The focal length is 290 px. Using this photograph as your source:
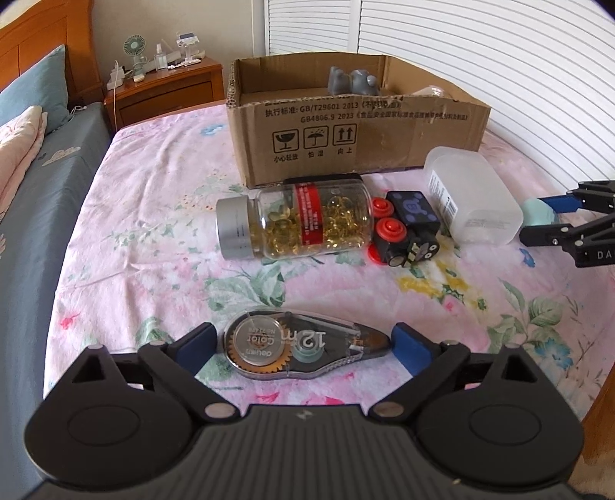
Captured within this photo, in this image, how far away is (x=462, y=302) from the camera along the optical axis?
6.52 inches

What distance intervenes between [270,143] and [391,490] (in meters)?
0.218

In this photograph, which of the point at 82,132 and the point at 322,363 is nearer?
the point at 322,363

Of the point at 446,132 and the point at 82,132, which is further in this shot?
the point at 82,132

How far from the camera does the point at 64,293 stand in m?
0.167

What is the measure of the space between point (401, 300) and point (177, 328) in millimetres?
137

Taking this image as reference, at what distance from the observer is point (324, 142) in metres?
0.218

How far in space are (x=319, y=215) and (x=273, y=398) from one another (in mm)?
102

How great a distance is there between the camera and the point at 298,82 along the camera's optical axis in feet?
1.264

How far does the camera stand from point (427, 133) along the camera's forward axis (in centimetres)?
22.7

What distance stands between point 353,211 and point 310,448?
0.453 feet

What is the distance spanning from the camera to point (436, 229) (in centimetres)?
18.0

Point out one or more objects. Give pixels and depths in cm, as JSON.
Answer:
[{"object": "correction tape dispenser", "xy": [303, 347], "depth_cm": 13.3}, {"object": "bed", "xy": [153, 239], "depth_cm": 20.2}]

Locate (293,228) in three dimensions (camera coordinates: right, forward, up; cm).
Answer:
(-0.6, 16.2, 1.7)

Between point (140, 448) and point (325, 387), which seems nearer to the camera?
point (140, 448)

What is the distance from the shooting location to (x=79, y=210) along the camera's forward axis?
0.466 m

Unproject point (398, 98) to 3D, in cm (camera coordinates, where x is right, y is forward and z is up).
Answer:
(7.5, 19.7, 12.9)

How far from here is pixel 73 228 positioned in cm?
41.9
